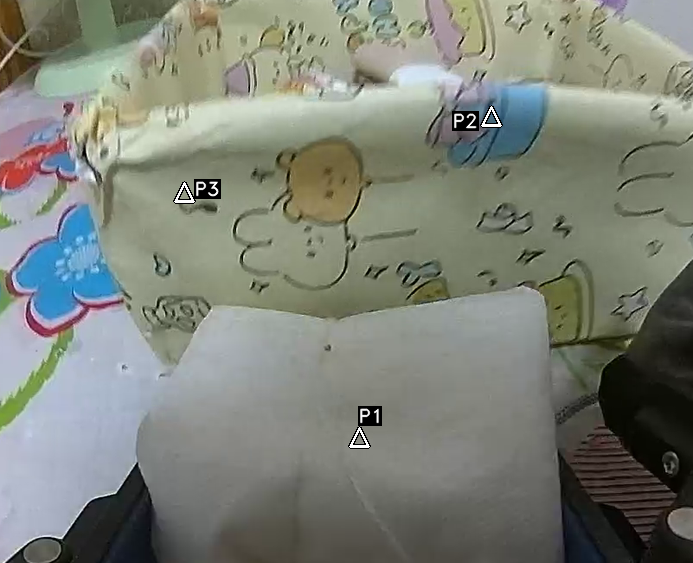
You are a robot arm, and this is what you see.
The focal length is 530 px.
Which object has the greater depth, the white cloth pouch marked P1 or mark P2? Mark P2
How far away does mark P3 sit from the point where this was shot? 11.6 cm
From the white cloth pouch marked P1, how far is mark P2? 7.4 cm
